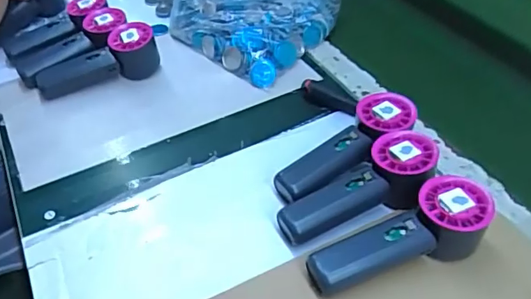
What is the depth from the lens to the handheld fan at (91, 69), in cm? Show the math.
Edges: (36, 78), (158, 50)
Physical span parallel to the image plane ≈ 15.9 cm
Apparent span = √((158 - 36)² + (78 - 50)²) = 125 px
Focal length ≈ 490 px
Depth = focal length · physical span / apparent span = 490 · 15.9 / 125 = 62.3 cm
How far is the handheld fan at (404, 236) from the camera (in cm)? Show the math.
Edges: (321, 295), (486, 190)
Physical span parallel to the image plane ≈ 16.4 cm
Apparent span = √((486 - 321)² + (295 - 190)²) = 196 px
Depth = focal length · physical span / apparent span = 490 · 16.4 / 196 = 41.0 cm
